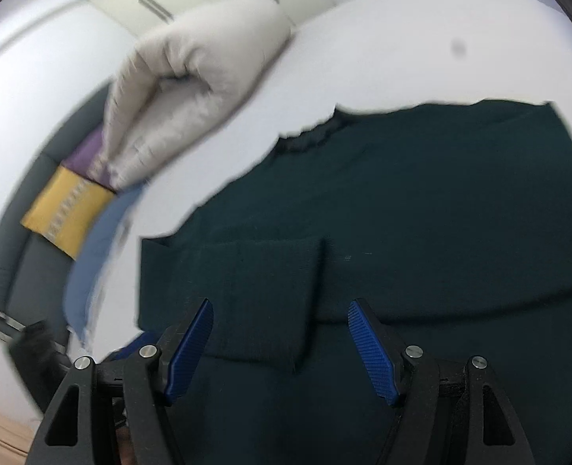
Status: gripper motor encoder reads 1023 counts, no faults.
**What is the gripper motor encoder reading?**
1023 counts

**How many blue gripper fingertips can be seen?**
Two

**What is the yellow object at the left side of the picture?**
It looks like a yellow cushion or pillow.

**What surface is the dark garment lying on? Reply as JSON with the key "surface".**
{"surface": "white bed or padded table"}

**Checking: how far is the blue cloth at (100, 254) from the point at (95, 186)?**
47.4 cm

